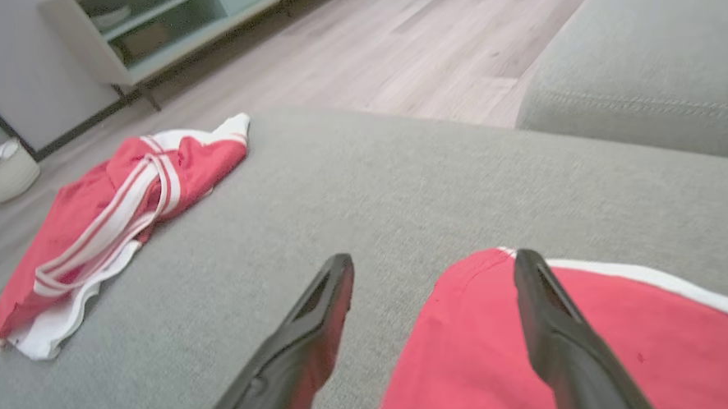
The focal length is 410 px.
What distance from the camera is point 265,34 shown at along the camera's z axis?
2405mm

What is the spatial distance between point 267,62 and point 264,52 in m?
0.16

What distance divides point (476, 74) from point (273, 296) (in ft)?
3.91

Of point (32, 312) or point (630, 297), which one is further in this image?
point (32, 312)

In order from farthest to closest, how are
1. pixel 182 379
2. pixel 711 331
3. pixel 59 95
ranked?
pixel 59 95
pixel 182 379
pixel 711 331

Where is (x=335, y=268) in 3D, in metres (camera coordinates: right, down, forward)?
(-0.007, 0.017, 0.106)

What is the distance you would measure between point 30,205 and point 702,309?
6.864ft

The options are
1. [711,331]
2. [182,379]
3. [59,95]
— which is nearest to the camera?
[711,331]

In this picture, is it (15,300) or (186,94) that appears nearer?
(15,300)

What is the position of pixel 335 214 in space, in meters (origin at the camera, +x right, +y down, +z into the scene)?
(-0.022, 0.009, 0.328)

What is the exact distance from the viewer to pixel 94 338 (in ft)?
1.09

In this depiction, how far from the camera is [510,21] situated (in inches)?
59.31

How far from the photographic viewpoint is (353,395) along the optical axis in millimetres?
207

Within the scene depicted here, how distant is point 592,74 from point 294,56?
1742 mm

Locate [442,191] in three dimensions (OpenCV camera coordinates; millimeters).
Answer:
(60, -10, 308)

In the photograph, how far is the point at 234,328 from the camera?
277 millimetres

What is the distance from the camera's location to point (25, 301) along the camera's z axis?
361 mm

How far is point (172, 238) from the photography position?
1.298ft

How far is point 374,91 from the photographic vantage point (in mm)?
1437

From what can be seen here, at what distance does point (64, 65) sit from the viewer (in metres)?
2.00

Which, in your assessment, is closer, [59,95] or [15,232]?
[15,232]

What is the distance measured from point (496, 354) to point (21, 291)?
417 mm

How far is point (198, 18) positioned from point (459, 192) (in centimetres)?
232.6
